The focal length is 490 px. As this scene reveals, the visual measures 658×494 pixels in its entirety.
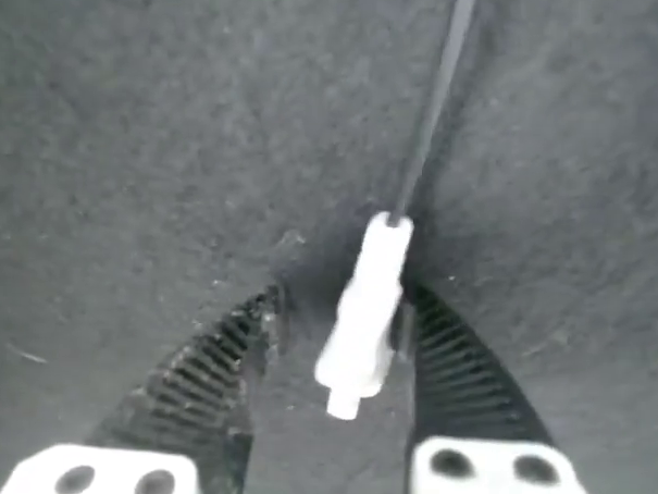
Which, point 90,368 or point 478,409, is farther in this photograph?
point 90,368

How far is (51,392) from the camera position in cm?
14.7

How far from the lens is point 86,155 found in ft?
0.334

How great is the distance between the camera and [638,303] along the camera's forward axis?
0.387 ft

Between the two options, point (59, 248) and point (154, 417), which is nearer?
point (154, 417)

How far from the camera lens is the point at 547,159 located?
0.098 meters

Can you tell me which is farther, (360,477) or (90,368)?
(360,477)

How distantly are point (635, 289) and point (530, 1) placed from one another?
0.234ft

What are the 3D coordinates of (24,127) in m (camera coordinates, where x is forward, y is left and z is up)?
(0.099, 0.062, 0.024)

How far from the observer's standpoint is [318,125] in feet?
0.315

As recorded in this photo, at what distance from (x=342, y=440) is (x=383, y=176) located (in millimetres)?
89

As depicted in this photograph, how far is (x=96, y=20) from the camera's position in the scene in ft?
0.284

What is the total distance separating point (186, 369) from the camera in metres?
0.097

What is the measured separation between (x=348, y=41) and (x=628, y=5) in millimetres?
47

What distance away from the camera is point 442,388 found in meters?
0.093

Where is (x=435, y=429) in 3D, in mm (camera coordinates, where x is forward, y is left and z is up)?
(85, -18, -31)

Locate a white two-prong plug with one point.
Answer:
(362, 309)

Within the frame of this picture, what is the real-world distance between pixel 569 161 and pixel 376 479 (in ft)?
0.384
